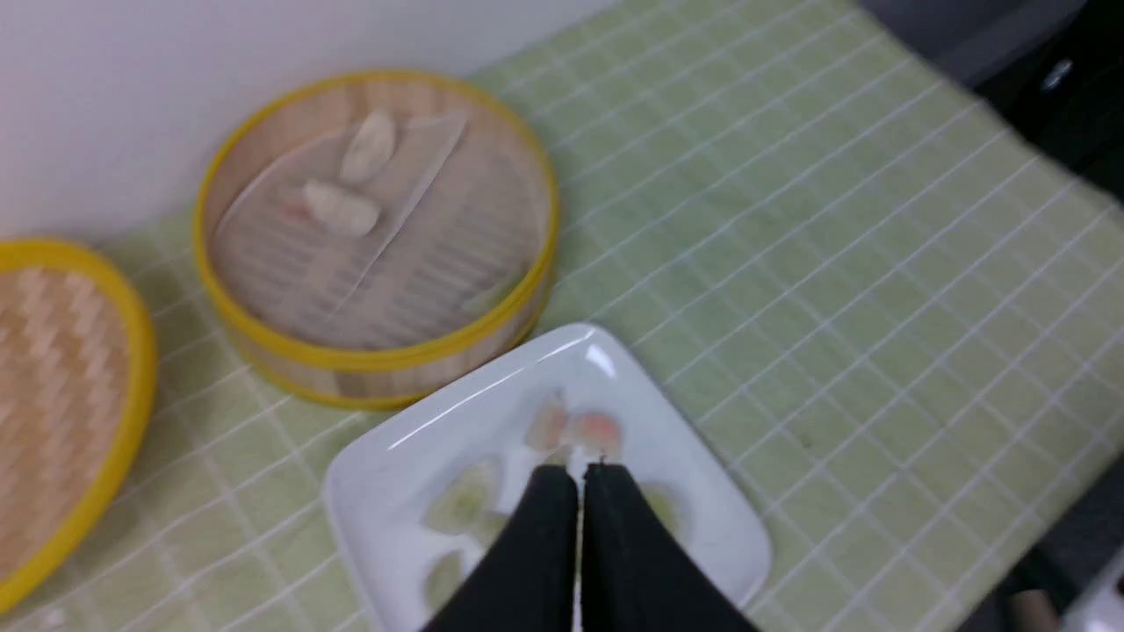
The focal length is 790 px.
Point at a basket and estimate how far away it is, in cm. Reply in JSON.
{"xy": [386, 355], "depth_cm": 51.5}
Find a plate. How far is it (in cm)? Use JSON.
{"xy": [412, 438], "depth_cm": 54.9}
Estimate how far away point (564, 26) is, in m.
0.799
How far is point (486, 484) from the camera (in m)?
0.525
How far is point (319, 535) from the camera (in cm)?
51.9
